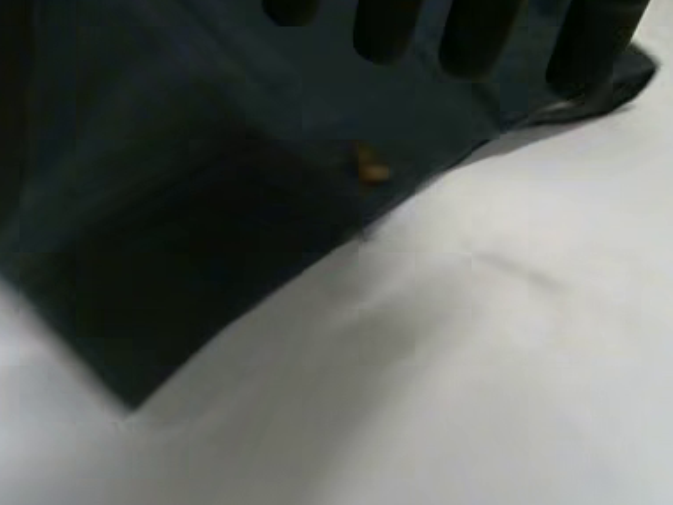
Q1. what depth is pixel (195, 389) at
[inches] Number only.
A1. 10

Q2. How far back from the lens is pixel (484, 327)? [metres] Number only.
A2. 0.31

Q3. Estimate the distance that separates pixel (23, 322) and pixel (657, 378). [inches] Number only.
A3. 11

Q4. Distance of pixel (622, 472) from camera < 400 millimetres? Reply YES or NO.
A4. YES

